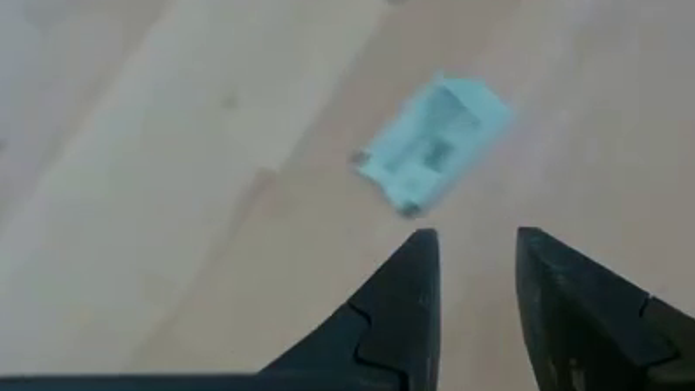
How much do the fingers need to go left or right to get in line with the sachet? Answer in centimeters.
Left by 0.7 centimeters.
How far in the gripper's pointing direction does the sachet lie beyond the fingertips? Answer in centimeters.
About 11.6 centimeters.
